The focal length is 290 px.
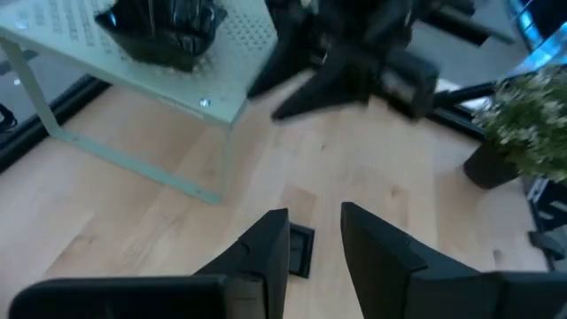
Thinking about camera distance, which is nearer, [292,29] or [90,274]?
[292,29]

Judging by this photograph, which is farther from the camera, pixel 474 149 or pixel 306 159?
pixel 474 149

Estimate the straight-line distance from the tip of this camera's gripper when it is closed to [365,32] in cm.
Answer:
16.2

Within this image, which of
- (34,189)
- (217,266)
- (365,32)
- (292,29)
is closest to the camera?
(217,266)

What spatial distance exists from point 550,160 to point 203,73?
0.438 metres

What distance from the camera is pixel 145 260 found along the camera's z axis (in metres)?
0.303

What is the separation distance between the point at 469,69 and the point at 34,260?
0.934 meters

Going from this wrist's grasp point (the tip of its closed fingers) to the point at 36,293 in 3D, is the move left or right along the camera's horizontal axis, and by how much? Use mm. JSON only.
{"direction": "left", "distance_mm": 41}

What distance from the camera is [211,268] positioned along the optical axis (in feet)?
0.204

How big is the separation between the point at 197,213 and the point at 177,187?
43mm

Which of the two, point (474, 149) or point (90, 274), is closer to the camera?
point (90, 274)

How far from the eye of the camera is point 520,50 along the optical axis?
322.9cm

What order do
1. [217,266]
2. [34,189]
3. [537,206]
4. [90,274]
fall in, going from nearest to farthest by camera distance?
[217,266]
[90,274]
[34,189]
[537,206]

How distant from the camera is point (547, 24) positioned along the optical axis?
3295 millimetres

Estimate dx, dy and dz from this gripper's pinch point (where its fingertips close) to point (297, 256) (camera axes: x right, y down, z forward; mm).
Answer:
(4, 94, 236)

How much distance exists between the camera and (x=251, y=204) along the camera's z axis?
373mm

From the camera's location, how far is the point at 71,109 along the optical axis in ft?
1.225

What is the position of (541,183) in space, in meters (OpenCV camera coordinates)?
(0.471, 0.039, 0.522)

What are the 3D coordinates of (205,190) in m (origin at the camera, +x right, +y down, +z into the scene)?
(-0.102, 0.035, 0.368)

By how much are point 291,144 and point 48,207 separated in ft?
1.021

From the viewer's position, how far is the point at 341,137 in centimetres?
48.8

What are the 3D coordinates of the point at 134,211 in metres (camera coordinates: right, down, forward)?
(-0.175, 0.057, 0.329)

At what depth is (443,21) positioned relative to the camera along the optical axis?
82.2cm

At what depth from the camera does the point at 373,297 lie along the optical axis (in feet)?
0.250

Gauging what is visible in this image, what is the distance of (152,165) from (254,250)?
0.342 meters

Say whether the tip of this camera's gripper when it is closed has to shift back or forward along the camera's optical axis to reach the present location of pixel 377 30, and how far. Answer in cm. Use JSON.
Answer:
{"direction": "forward", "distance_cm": 10.3}

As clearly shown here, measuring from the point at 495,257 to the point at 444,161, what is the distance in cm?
17.4
